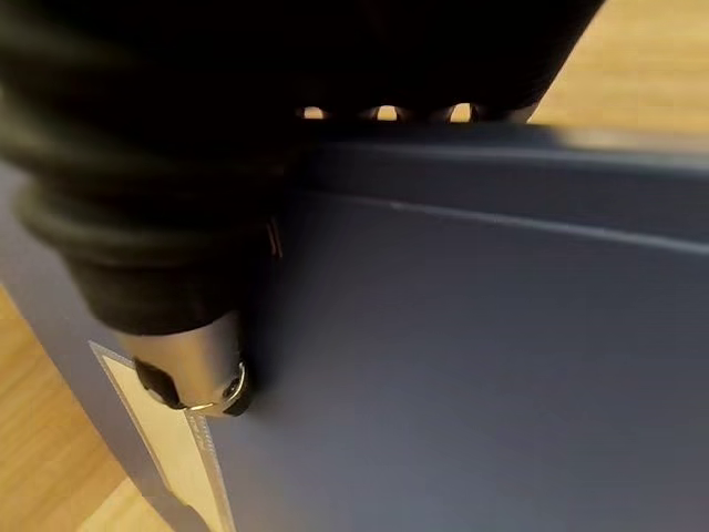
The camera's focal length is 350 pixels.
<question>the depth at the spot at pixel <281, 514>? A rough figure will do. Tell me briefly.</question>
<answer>The camera is separated from the spot at pixel <281, 514> by 14cm.</answer>
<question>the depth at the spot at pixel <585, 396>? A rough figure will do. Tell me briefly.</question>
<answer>The camera is separated from the spot at pixel <585, 396> by 6cm.</answer>
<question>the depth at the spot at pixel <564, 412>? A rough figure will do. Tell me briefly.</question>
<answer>The camera is separated from the spot at pixel <564, 412> by 6cm.</answer>
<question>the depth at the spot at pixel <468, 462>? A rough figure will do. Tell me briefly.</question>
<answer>The camera is separated from the spot at pixel <468, 462> by 8cm.</answer>
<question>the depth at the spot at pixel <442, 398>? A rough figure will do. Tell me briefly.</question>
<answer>The camera is separated from the spot at pixel <442, 398> by 7cm.</answer>
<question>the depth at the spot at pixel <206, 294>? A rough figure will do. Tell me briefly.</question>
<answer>The camera is separated from the spot at pixel <206, 294> by 7cm.</answer>
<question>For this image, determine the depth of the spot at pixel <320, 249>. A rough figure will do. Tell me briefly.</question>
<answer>Along the camera's viewing axis, the spot at pixel <320, 249> is 7cm out.</answer>
